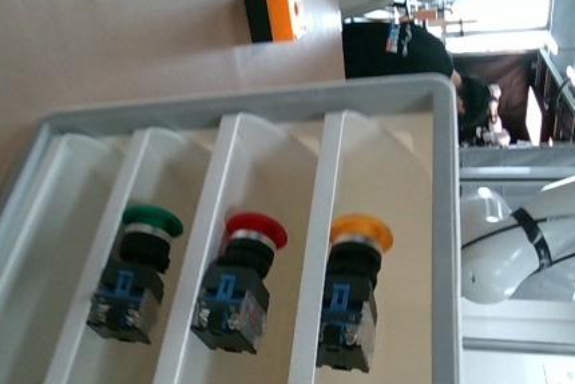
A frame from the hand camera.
the orange cube near (277,11) z distance from camera: 74.6 cm
distance from the orange cube near (277,11) to the green-capped button near (138,281): 57.8 cm
the red-capped button near (241,288) end-to-end length: 7.9 cm
